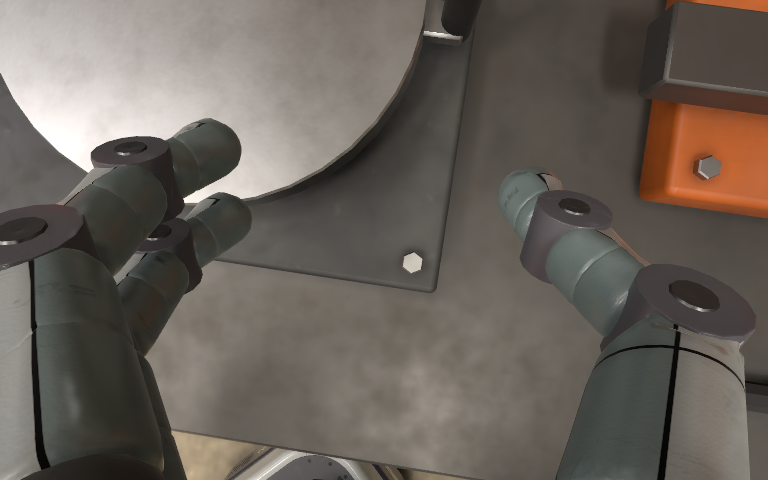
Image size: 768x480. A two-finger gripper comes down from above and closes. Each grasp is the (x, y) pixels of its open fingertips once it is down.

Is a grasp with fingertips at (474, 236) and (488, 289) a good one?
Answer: No

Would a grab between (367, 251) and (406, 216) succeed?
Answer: No

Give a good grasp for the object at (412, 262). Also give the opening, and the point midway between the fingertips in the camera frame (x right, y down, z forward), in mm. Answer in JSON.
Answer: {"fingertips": [[392, 280], [431, 245]], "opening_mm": 36, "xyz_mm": [19, 16, 292]}

